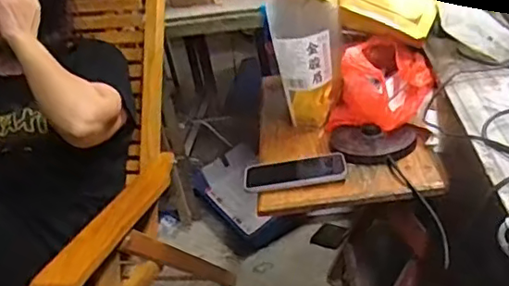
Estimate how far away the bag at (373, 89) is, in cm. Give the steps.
Edge pixels: (341, 84), (434, 84)
Physical size ≈ 16.2 cm
Apparent size = 434 - 341 = 93 px
Focal length ≈ 570 px
Depth = focal length · physical size / apparent size = 570 · 16.2 / 93 = 99.3 cm
